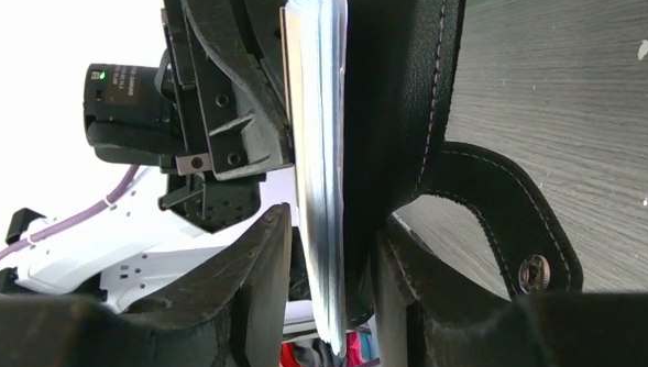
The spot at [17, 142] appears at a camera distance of 77.0 cm.
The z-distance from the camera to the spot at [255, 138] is 20.7 cm.
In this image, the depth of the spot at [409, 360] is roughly 6.8 cm.
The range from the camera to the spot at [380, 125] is 11.4 cm.
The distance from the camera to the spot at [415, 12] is 10.3 cm.
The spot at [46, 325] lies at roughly 3.4 cm from the camera.
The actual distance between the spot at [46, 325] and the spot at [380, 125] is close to 9.0 cm.
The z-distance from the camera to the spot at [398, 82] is 11.0 cm.
